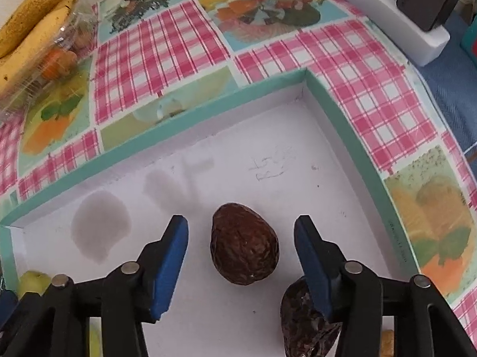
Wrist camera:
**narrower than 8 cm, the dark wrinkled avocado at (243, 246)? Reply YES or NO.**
YES.

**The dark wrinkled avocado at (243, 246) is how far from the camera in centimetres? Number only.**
10.5

